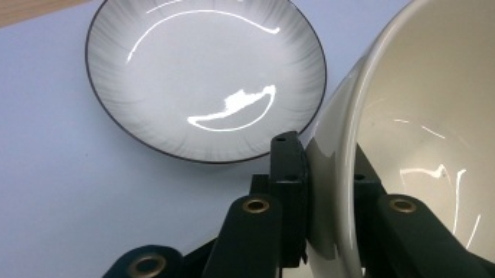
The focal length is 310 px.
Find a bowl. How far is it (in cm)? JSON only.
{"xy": [458, 75], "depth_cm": 12.8}
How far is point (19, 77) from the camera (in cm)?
23.1
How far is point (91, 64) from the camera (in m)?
0.215
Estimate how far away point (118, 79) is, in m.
0.232
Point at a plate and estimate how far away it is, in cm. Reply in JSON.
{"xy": [207, 66], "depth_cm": 26.7}
